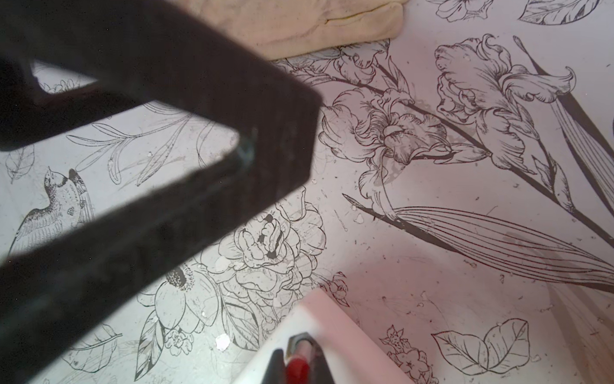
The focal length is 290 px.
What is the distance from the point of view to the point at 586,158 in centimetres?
23.5

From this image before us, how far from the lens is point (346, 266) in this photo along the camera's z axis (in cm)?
23.3

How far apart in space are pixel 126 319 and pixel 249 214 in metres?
0.261

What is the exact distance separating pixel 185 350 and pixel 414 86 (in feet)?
0.927

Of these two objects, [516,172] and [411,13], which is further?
[411,13]

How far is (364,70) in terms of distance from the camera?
27.0cm

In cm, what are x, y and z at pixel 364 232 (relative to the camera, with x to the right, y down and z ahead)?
(4.5, 3.0, 23.7)

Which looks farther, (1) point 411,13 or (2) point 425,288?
(1) point 411,13

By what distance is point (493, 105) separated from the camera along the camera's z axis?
0.825 feet

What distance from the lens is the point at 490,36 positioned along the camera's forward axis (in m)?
0.266

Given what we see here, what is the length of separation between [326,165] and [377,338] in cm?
13.3

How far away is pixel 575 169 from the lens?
0.234 meters

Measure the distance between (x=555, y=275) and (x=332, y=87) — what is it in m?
0.220

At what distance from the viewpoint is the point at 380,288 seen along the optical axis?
22.7 centimetres

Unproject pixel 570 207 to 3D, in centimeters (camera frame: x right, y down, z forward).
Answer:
(19.7, 1.1, 22.8)

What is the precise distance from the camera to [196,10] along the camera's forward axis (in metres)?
0.294

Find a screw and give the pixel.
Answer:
(303, 344)
